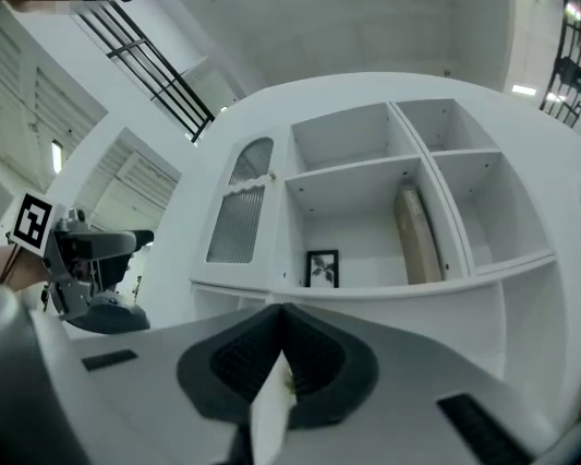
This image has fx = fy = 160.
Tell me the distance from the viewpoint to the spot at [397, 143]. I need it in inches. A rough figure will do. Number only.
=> 19
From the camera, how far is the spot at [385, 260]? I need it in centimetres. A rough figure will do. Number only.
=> 51
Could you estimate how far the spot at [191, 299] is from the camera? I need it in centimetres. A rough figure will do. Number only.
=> 44
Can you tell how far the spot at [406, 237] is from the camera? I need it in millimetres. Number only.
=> 442
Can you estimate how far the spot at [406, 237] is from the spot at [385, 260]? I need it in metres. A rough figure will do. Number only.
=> 0.10
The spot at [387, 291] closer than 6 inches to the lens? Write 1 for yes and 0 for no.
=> 0
